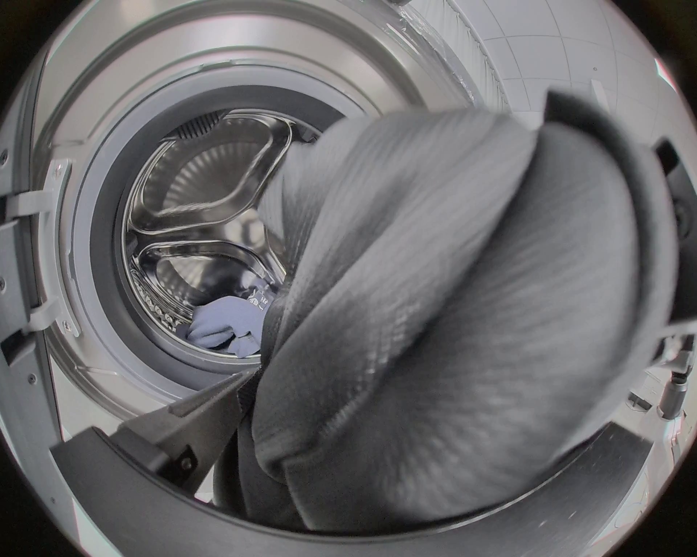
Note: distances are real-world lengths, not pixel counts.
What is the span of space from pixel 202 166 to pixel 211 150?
3.9 centimetres

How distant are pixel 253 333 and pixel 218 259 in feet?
0.78

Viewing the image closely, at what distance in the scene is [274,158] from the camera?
13.46 inches

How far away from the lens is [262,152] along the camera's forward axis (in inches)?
13.08

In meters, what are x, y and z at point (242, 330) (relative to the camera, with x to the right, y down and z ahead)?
(-0.136, 0.069, 0.218)

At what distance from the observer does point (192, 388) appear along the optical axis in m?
0.13

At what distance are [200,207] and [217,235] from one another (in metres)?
0.07

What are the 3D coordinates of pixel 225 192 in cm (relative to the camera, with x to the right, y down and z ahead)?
(-24.2, -16.7, 31.1)

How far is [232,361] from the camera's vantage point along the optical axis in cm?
20.7

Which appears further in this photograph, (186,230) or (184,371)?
(186,230)

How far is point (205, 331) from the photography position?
22.9cm

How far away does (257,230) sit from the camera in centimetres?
36.5

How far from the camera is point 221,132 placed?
0.28 meters

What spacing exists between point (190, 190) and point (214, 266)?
0.17 meters

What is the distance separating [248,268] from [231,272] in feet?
0.21

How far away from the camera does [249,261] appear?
38.0cm

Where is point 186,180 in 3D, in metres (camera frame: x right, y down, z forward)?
(-0.315, -0.188, 0.270)

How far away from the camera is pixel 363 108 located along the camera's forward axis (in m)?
0.13

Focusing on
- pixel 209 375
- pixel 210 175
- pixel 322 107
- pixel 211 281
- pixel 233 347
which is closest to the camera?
pixel 322 107

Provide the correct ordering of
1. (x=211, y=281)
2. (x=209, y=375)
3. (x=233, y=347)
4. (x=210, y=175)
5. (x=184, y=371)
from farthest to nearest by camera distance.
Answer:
(x=211, y=281) → (x=210, y=175) → (x=233, y=347) → (x=209, y=375) → (x=184, y=371)

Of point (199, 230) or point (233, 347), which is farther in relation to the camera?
point (199, 230)

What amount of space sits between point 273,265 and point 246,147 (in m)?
0.27

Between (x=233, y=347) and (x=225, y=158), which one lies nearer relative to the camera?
(x=233, y=347)
